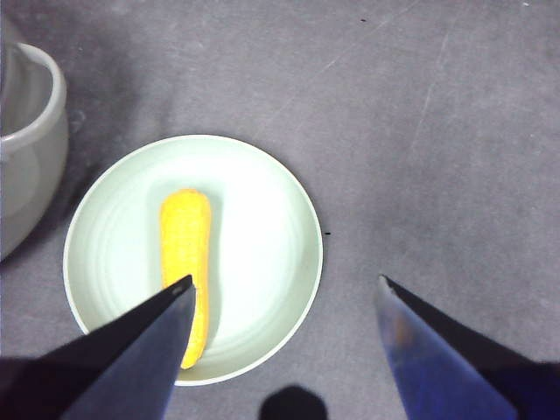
Which half of the photo should I crop off to keep the corn at (185, 214), left or right?
A. right
B. left
A.
Should a hand pushing the corn at (185, 214) toward the gripper rest on its left side, camera's view?
A. no
B. yes
B.
